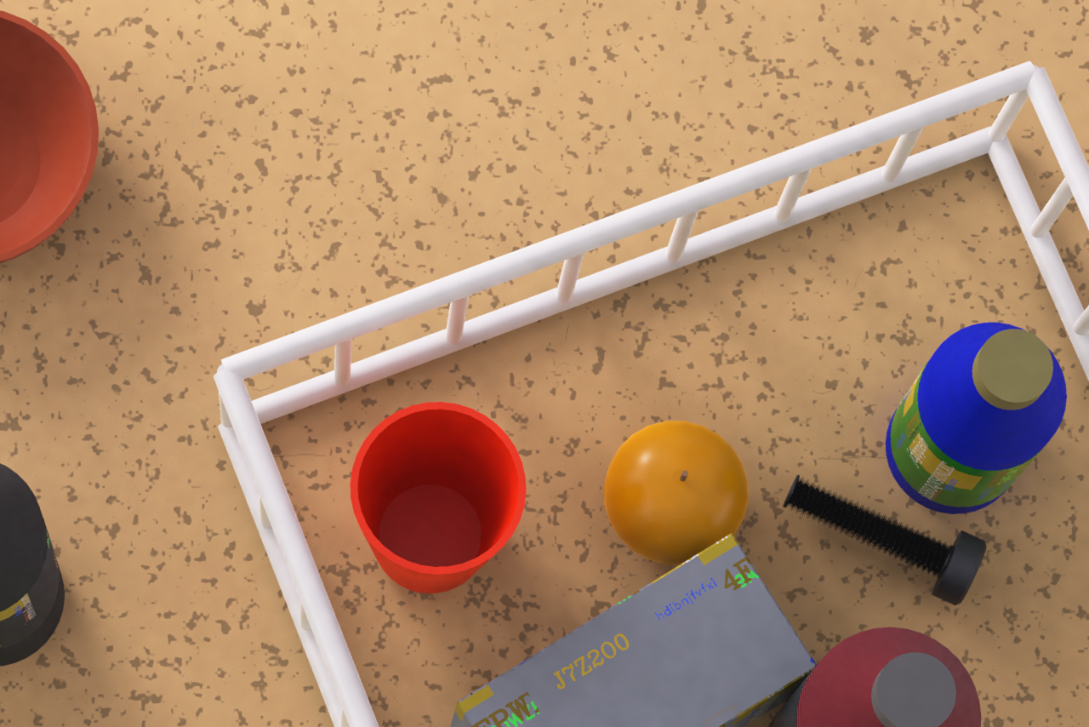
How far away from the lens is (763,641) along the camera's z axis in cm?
152.8

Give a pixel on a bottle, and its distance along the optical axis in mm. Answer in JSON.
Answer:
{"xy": [975, 417], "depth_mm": 1508}

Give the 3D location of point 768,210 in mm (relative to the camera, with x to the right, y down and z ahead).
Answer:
(98, -66, 1638)

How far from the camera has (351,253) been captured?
1.633m

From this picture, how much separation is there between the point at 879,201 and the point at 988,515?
14.7 cm

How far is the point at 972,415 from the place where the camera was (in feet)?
4.947

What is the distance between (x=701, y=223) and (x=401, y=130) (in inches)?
5.41

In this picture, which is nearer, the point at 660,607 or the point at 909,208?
the point at 660,607

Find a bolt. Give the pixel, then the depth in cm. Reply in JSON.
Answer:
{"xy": [900, 540], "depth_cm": 159.7}

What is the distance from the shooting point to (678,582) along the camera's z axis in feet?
5.025

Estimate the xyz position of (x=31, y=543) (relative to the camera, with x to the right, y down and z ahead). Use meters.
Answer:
(-0.197, 0.069, 1.445)

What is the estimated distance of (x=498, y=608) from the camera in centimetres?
159.9

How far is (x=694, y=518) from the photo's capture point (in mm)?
1561

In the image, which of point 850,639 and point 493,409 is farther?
point 493,409

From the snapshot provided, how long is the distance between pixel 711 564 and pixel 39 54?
0.366m

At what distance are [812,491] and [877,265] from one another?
112mm

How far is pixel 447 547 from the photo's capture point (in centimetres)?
160.0

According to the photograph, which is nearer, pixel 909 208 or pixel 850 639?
pixel 850 639

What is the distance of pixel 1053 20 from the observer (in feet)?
5.510
